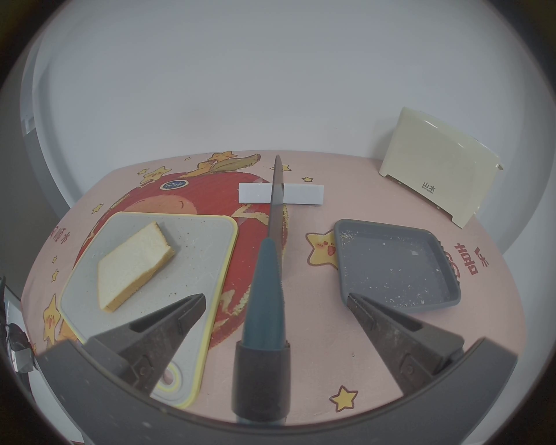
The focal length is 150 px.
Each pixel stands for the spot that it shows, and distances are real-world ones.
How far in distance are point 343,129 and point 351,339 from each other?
0.418 metres

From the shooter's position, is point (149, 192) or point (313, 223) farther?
point (149, 192)

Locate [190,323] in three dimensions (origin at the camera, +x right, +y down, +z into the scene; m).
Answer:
(-0.053, 0.062, 0.073)

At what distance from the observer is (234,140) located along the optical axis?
35.7cm

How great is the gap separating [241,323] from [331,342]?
0.071 metres

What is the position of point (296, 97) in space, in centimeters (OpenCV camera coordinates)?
(4.5, -28.6, 28.2)

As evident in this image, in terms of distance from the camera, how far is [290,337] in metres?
0.097

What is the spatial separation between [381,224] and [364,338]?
5.18 inches

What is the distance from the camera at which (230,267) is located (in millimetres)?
138

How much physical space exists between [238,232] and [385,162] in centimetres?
32.9

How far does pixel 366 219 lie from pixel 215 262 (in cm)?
19.4

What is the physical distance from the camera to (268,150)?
37.3cm

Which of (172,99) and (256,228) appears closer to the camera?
(256,228)

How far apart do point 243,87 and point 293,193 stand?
294mm

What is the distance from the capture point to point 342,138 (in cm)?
34.3

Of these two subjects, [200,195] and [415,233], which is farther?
[200,195]

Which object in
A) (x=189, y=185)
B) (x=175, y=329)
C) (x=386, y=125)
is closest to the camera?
(x=175, y=329)

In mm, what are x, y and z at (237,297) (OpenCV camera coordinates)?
(-34, 64, 118)

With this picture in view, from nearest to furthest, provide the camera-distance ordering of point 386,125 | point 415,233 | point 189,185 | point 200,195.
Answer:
point 415,233 < point 200,195 < point 189,185 < point 386,125

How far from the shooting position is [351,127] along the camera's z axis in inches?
12.58

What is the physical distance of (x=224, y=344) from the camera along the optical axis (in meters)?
0.090

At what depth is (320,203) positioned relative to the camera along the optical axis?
0.200 meters

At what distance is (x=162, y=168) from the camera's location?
320 mm
